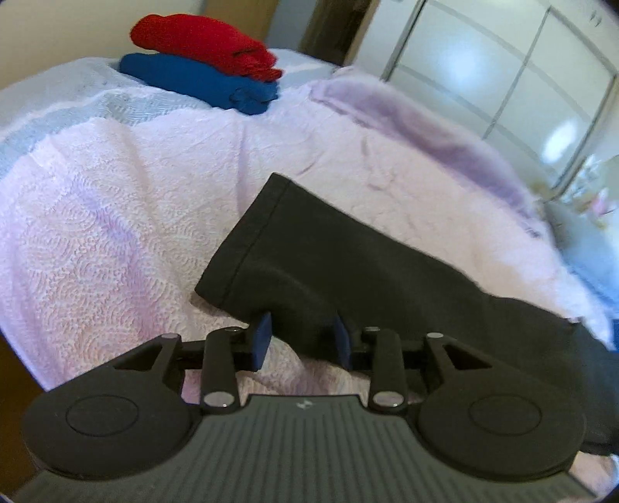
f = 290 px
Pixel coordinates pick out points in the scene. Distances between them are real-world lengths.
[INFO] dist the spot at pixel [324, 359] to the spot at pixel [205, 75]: 41.8 centimeters
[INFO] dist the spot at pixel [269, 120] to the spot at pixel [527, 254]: 59.2 centimeters
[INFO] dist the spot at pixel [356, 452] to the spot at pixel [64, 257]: 16.1 centimeters
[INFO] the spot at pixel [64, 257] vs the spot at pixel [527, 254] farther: the spot at pixel [527, 254]
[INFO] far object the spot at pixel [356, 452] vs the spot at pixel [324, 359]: the spot at pixel [324, 359]
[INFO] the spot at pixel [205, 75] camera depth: 36.4 centimeters
